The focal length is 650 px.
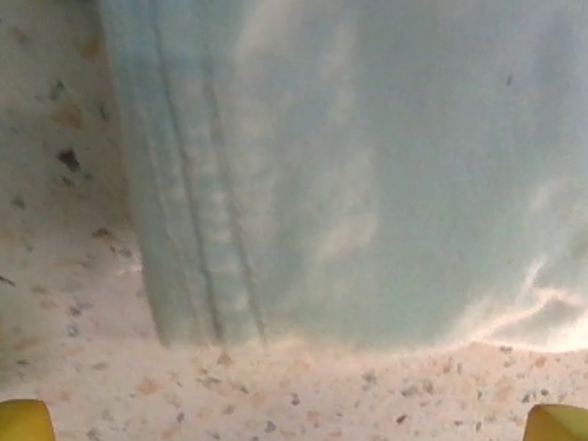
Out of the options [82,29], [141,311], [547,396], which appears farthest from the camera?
[547,396]

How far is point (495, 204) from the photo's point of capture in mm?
116

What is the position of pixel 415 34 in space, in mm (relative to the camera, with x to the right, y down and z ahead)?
(18, -28, 97)

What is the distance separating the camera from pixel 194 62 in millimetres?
89

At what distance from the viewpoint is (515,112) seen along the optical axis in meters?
0.109

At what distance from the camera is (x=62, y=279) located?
0.097 m

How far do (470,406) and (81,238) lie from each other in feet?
0.294

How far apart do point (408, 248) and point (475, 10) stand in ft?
0.133

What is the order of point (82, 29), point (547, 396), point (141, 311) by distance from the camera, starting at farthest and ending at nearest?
point (547, 396), point (141, 311), point (82, 29)

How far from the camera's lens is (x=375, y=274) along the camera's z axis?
11.5 cm

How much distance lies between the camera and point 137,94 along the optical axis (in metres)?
0.088

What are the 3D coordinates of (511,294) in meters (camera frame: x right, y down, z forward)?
(0.042, 0.014, 0.126)

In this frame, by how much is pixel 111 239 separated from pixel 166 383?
30 mm

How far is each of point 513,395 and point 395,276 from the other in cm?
4.8

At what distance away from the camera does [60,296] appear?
0.098m

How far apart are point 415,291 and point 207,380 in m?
0.040

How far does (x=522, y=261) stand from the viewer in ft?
0.404

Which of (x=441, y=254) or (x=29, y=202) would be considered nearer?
(x=29, y=202)

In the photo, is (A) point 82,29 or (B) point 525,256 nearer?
(A) point 82,29

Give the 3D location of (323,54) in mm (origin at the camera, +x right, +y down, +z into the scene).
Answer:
(4, -24, 94)

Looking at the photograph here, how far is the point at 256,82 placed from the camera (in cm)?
9.3

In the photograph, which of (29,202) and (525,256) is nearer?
(29,202)

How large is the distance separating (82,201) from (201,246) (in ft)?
0.064
